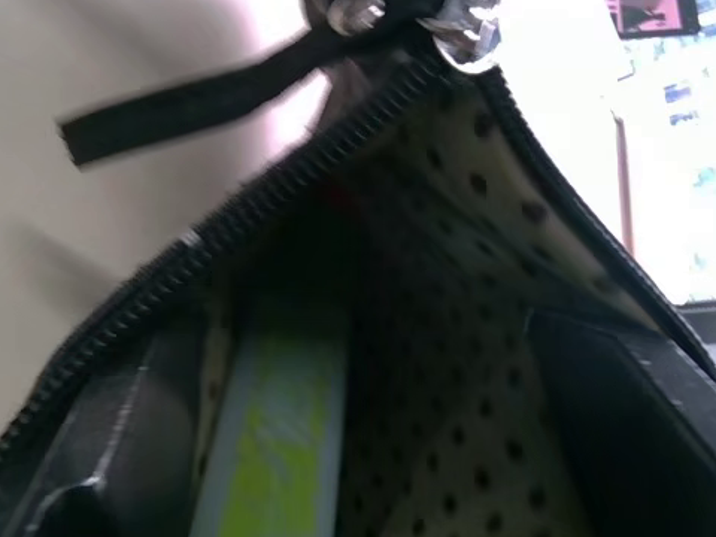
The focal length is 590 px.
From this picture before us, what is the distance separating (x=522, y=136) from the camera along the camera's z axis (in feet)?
0.23

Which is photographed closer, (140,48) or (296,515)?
(296,515)

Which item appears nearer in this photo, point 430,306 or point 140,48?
point 430,306

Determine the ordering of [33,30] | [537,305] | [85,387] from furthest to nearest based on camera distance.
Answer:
[33,30] > [537,305] > [85,387]

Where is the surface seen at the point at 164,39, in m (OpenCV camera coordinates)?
(-0.055, -0.065, 0.163)

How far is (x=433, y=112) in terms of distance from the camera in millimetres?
76

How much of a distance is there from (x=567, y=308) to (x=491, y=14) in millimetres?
40

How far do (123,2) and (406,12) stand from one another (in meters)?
0.12

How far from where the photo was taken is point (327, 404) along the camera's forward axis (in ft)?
0.30

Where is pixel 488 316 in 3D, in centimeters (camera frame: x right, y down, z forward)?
(2.1, 0.8, 9.7)

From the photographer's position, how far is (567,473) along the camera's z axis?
0.08 metres

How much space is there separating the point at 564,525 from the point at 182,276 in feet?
0.20

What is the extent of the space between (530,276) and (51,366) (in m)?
0.06

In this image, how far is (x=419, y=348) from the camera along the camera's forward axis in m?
0.11

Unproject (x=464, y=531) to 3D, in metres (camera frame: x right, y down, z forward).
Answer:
(0.017, 0.042, 0.095)

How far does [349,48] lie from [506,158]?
0.082 feet

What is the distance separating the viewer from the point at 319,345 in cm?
9.9

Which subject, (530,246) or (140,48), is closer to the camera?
(530,246)

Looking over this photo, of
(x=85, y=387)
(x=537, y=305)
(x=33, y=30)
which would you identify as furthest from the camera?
(x=33, y=30)

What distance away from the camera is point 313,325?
0.333 ft

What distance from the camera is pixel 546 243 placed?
77mm

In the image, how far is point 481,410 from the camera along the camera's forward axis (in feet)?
0.32

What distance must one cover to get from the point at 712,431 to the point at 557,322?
25 mm
